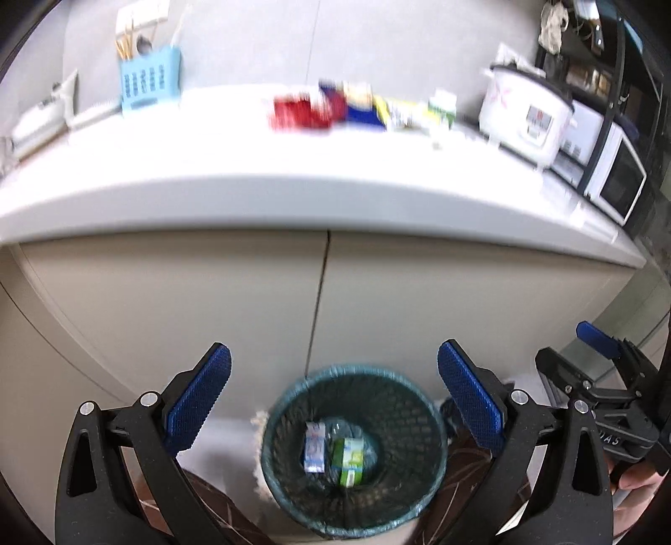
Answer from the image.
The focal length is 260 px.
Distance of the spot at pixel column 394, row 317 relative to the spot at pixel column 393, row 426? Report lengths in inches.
~11.1 in
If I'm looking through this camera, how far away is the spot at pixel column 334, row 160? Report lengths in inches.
~6.0 in
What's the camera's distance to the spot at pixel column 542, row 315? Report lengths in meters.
~0.388 m
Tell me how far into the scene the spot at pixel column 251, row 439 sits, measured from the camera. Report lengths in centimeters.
~63.0 cm
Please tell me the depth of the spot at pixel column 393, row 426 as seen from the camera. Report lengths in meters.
~0.434 m
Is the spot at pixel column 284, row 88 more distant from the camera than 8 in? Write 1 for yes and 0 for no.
1
